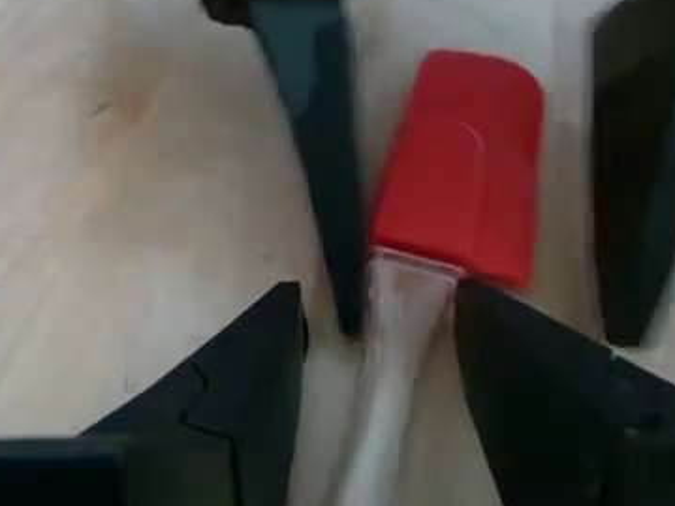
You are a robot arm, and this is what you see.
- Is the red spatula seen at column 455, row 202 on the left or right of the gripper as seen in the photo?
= right
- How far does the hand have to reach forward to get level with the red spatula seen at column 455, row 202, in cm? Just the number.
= 1.3
